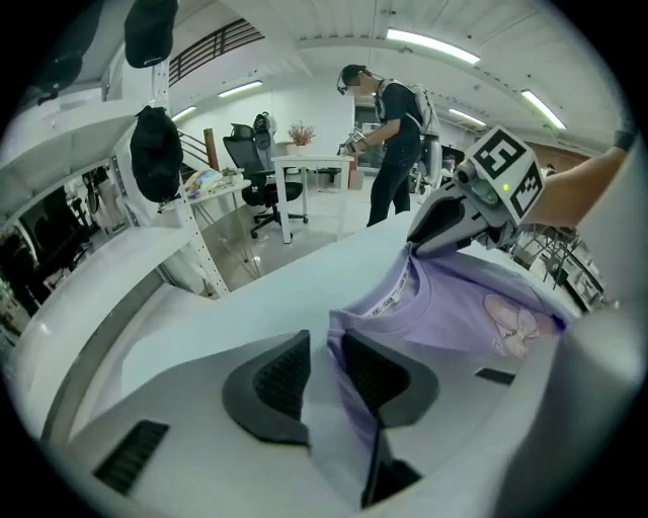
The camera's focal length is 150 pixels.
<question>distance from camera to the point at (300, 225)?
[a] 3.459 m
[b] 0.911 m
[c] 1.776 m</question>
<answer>c</answer>
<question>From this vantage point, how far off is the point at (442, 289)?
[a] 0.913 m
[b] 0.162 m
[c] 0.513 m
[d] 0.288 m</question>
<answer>b</answer>
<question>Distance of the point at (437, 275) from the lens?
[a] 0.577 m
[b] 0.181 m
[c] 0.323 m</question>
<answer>b</answer>
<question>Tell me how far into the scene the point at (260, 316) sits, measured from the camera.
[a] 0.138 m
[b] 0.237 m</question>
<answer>a</answer>
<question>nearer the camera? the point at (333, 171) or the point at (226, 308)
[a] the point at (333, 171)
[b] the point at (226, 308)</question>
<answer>b</answer>
